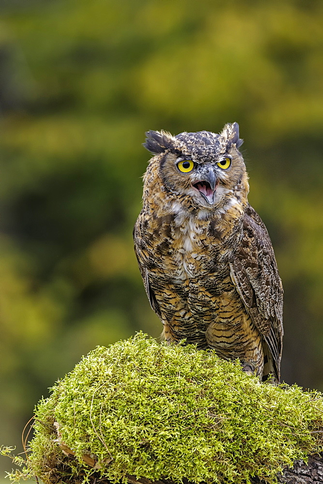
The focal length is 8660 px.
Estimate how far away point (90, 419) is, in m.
13.222
